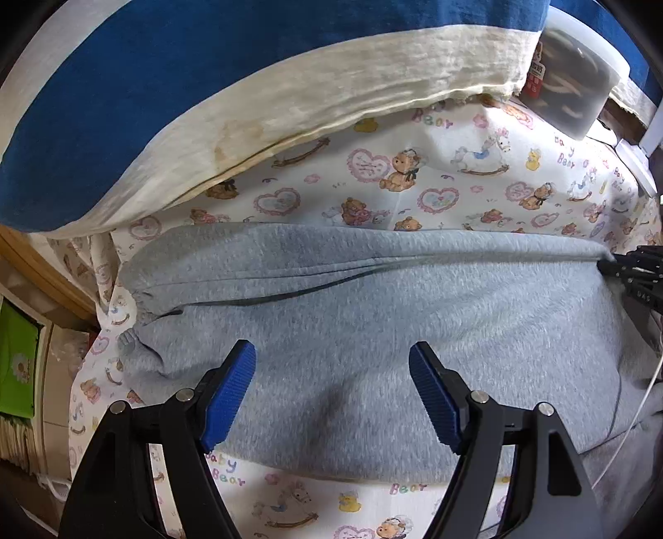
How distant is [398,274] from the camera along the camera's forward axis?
0.203 metres

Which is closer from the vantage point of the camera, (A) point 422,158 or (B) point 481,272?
(A) point 422,158

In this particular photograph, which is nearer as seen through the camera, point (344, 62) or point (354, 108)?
point (344, 62)

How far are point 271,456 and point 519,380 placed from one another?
0.678 feet

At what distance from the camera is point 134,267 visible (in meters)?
0.213

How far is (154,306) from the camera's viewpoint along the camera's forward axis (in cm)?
20.8

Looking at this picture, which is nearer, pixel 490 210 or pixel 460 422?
pixel 460 422

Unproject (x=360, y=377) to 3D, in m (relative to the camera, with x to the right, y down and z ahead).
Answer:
(0.020, 0.065, 0.156)

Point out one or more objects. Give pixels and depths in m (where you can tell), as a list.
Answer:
- green panel (19,365)
- gathered cuff (129,338): 0.215 m
- white bear-print cotton sheet (435,183): 0.170 m
- blue-and-cream striped cloth (207,95): 0.079 m
- clear plastic tub (576,79)

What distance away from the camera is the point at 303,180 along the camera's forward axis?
0.173 metres

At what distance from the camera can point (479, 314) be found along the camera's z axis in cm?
19.7

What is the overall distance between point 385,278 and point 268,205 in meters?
0.110

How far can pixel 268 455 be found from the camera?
0.139m

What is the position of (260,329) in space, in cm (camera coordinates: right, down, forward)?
(-5.1, 3.9, 18.0)

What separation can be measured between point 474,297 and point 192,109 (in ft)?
0.806

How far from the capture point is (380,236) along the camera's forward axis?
0.193 m

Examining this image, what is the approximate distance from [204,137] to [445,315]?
0.685ft

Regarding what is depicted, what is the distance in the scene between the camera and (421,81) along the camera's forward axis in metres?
0.090
